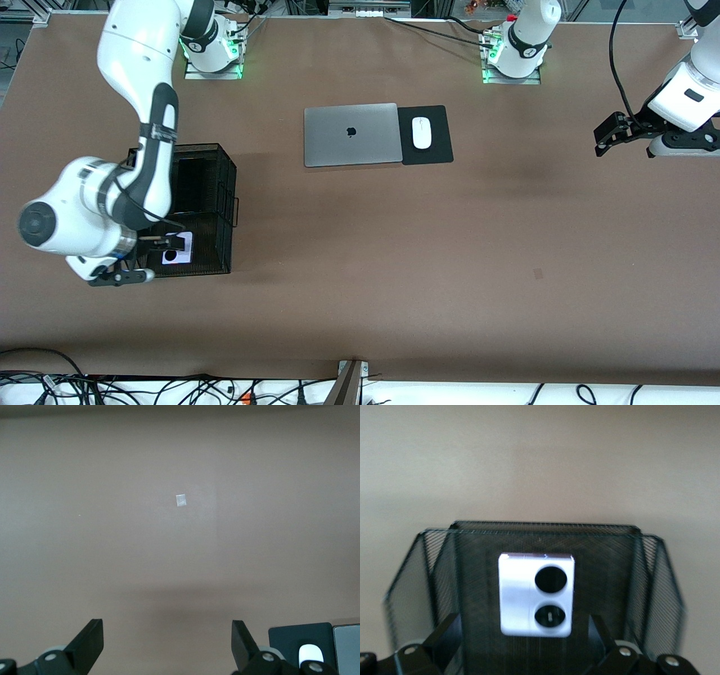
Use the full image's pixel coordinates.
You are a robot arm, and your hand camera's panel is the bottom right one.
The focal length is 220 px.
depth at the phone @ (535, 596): 219 mm.
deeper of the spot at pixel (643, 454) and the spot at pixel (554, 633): The spot at pixel (643, 454).
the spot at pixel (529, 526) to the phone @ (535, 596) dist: 104 mm.
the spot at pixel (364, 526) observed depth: 306 mm.
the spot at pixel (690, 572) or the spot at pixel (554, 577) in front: The spot at pixel (554, 577).
